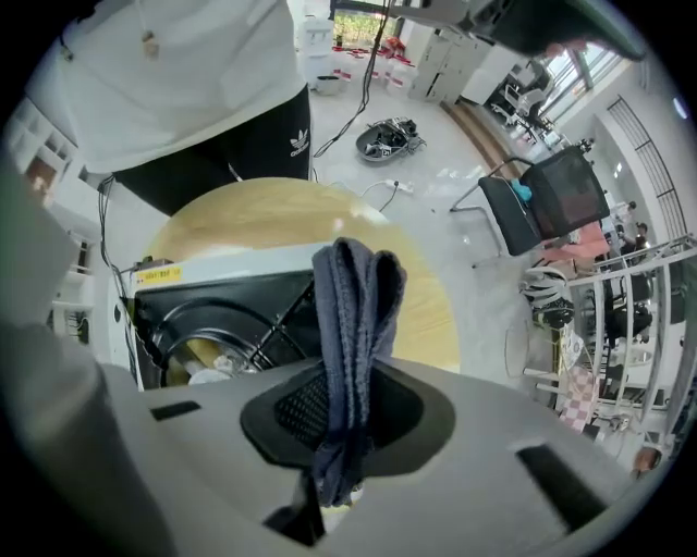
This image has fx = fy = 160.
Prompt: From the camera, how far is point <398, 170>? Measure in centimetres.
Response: Close to 114.9 centimetres.

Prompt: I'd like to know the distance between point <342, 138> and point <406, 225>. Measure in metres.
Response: Best guess: 0.935 metres.

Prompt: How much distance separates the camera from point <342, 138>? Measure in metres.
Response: Somewhere near 1.155 metres.

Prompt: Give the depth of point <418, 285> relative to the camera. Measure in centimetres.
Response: It's 22.3 centimetres away.

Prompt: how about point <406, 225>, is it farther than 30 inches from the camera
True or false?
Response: True.

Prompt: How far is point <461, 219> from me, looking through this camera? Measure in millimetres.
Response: It's roughly 1148 millimetres from the lens.

